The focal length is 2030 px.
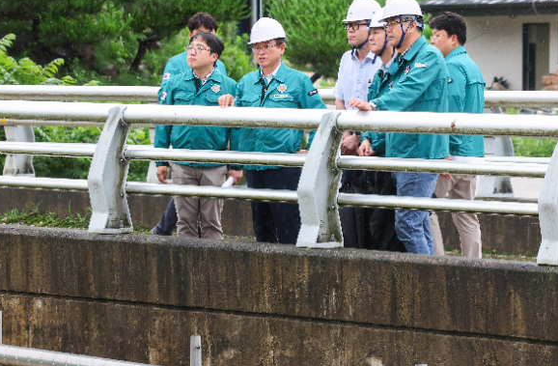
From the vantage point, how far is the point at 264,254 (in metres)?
10.1

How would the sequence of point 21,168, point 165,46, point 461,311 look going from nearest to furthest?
point 461,311 < point 21,168 < point 165,46

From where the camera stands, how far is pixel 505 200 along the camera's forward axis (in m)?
16.9

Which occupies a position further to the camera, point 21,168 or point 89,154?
point 21,168

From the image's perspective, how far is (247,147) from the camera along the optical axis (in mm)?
12959

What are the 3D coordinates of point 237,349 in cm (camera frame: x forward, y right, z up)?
(1028, -21, -84)

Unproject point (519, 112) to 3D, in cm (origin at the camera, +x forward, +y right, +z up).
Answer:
(3633, 431, 126)

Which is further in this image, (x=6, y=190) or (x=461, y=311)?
(x=6, y=190)

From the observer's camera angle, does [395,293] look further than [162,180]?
No

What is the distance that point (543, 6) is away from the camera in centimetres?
5473

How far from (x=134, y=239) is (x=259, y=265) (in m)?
1.02

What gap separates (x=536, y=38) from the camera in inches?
2379

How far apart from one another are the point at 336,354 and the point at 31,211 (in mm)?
8665

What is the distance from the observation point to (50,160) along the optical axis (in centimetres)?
2166

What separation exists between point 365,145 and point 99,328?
6.29 ft

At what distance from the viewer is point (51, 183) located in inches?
465

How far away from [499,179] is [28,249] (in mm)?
6718

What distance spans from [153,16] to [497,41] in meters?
25.4

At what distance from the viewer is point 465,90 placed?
1311 cm

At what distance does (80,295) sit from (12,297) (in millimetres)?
621

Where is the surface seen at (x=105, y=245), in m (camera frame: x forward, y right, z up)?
(10.92, -0.93, -0.34)

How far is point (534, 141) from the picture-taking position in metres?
32.5

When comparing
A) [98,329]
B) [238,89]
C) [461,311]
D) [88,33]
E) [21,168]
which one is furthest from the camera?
[88,33]
